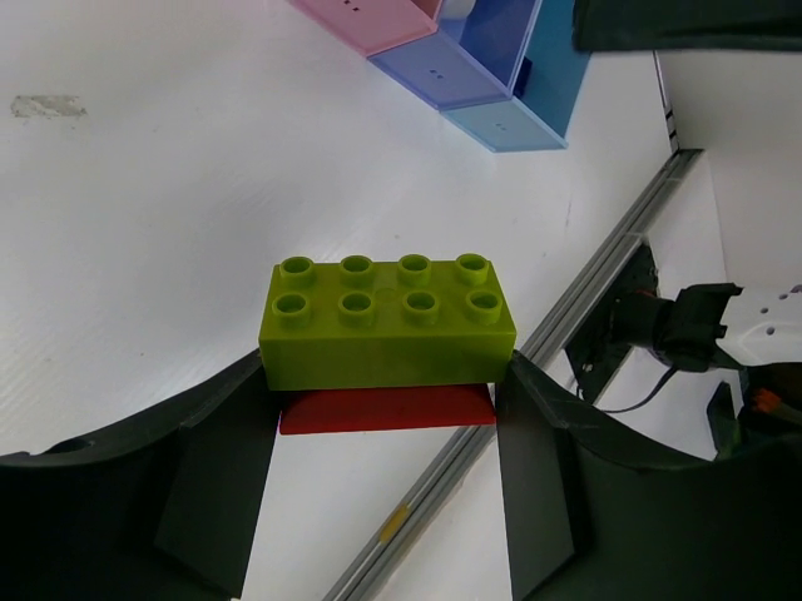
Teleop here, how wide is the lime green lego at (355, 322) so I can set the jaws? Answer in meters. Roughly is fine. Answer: 0.03m wide.
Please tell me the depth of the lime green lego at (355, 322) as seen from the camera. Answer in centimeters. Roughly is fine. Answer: It's 12cm away.
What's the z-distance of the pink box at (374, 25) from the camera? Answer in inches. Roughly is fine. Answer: That's 12in.
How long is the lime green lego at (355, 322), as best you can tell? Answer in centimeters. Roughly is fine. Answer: It's about 6cm long.
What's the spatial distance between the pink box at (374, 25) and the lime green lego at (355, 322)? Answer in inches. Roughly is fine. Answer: Best guess: 10in.
